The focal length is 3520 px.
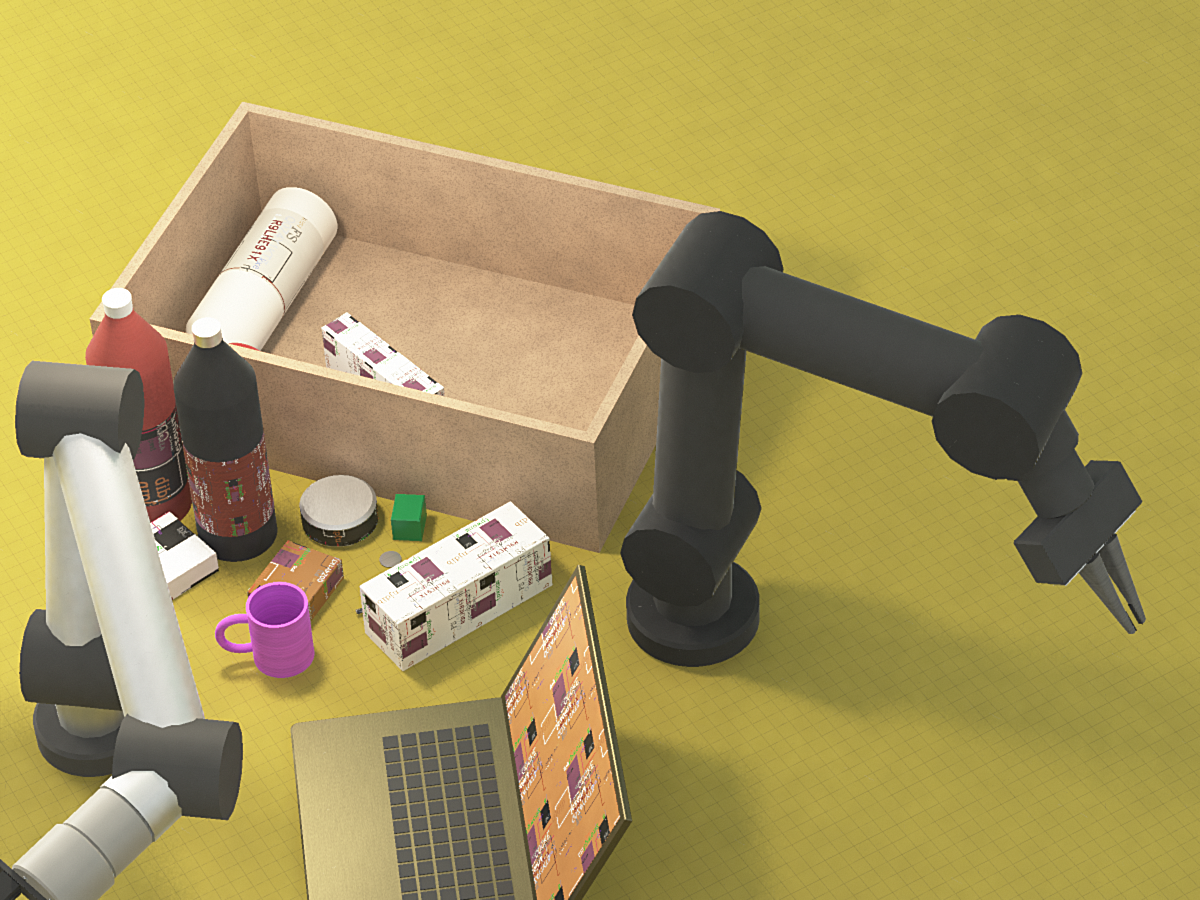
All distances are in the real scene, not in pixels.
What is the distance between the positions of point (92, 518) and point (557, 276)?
86.4 cm

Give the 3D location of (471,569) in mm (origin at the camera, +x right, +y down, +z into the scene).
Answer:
(-137, 127, 3743)

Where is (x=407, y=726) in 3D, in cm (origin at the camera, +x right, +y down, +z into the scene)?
(-20.1, 28.9, 367.5)

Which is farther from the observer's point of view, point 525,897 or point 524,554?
point 524,554

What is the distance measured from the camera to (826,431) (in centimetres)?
398.1

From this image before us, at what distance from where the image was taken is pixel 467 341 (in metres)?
4.102

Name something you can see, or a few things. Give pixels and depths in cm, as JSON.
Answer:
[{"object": "mug", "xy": [274, 630], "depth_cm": 369.1}, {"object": "can", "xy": [339, 511], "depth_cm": 386.8}]

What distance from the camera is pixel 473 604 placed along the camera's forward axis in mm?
3756

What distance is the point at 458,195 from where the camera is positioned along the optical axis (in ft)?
13.516

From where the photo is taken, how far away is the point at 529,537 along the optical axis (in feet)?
12.381

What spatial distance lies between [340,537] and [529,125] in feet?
2.455

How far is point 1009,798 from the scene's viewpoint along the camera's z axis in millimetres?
3595

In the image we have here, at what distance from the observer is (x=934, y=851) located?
354.9cm

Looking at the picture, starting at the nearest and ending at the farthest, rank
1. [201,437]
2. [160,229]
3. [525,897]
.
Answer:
[525,897], [201,437], [160,229]

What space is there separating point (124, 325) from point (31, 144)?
73.9 centimetres

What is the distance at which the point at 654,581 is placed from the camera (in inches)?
144.63

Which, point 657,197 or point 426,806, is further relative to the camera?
point 657,197

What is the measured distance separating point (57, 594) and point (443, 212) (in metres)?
0.811
